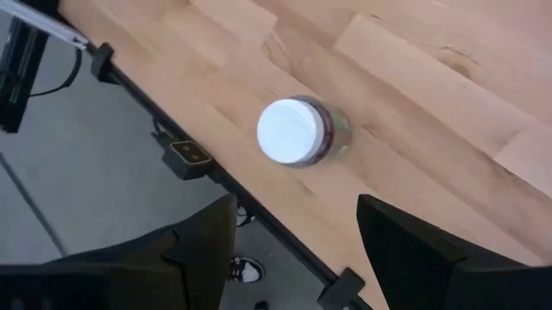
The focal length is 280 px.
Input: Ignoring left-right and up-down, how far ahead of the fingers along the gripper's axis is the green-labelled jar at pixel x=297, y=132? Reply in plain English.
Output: About 10.5 cm.
